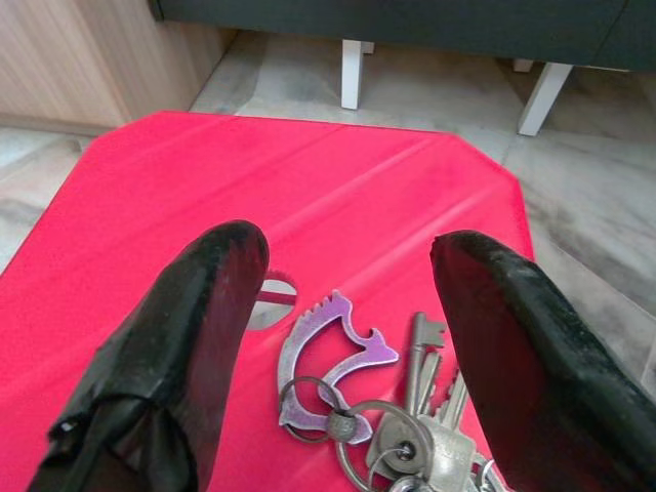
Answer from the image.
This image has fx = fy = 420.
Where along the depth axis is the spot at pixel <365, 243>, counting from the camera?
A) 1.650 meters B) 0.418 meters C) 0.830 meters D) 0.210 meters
D) 0.210 meters

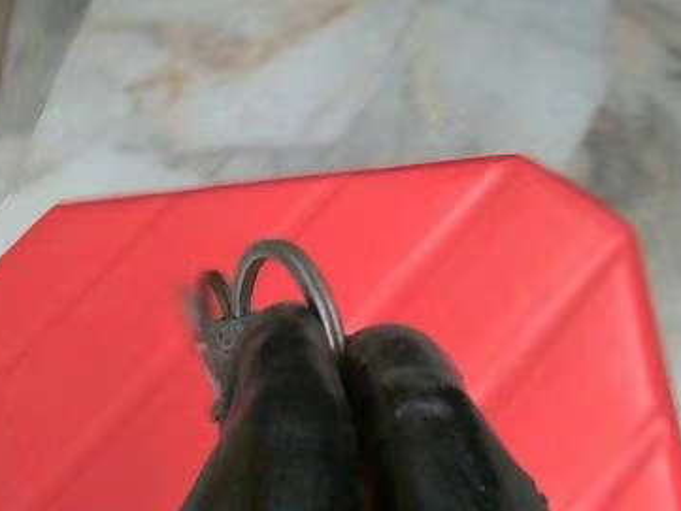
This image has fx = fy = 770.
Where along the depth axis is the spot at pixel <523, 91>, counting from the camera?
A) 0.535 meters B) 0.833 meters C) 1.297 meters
B) 0.833 meters

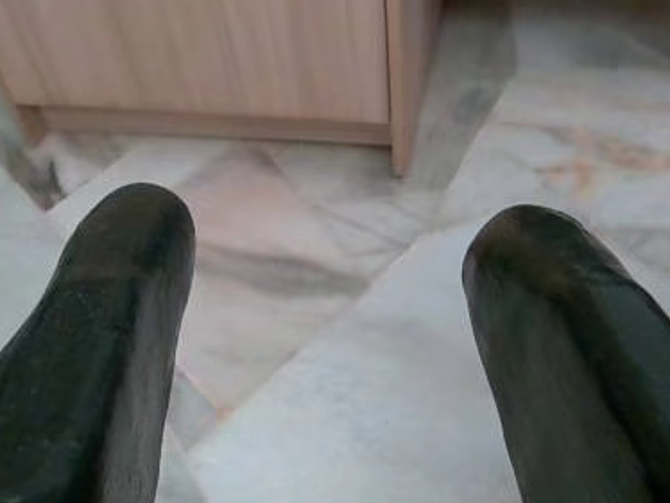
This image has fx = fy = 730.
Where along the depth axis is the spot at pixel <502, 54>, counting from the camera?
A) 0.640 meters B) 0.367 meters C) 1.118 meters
C) 1.118 meters

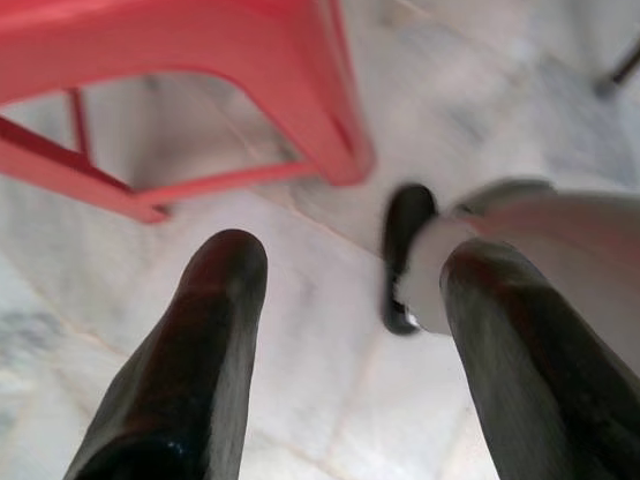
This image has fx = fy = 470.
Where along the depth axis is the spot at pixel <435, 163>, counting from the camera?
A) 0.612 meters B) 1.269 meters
A) 0.612 meters

